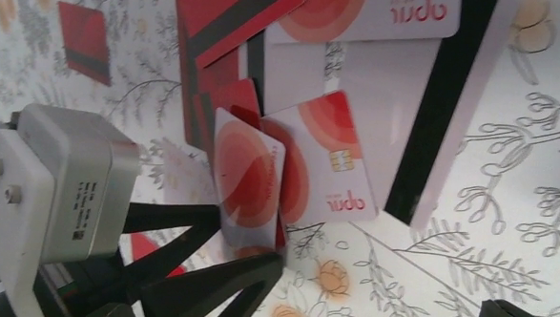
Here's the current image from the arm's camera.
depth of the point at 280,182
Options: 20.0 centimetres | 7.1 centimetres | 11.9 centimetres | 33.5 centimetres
20.0 centimetres
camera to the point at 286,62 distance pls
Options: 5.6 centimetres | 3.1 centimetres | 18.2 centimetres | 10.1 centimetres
18.2 centimetres
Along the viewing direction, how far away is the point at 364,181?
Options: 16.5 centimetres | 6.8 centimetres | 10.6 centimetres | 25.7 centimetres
16.5 centimetres
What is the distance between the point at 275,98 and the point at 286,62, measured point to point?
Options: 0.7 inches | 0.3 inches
0.7 inches
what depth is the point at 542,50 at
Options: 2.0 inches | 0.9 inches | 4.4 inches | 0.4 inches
4.4 inches
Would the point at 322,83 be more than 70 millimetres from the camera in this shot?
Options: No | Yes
Yes
